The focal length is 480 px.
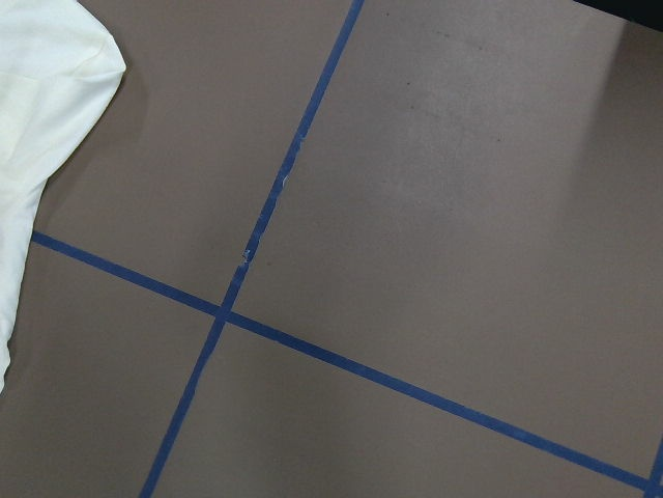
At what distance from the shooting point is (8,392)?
1.394ft

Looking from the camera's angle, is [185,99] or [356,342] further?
[185,99]

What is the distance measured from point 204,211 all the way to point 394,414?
0.25 m

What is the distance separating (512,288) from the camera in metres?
0.43

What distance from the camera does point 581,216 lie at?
1.431 ft

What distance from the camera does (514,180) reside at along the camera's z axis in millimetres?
441

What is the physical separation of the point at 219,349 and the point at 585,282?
33.3 centimetres

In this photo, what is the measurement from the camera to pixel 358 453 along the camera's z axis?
41.5cm

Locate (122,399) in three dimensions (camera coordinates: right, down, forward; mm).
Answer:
(-185, 134, 422)

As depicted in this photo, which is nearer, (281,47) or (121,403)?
(121,403)

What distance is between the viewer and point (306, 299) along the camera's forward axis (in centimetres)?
43.1

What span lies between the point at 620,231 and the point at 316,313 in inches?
11.22

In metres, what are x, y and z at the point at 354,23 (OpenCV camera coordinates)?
(0.021, -0.216, 0.462)

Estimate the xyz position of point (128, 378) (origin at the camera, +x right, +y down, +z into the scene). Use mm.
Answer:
(-181, 116, 425)

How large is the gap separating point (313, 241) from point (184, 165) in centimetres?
14.0

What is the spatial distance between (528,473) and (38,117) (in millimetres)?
548

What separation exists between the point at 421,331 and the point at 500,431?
0.11 m

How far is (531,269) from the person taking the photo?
431 millimetres

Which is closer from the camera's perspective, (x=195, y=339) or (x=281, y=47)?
(x=195, y=339)

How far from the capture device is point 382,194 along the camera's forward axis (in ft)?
1.45

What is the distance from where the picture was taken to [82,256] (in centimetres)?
43.8
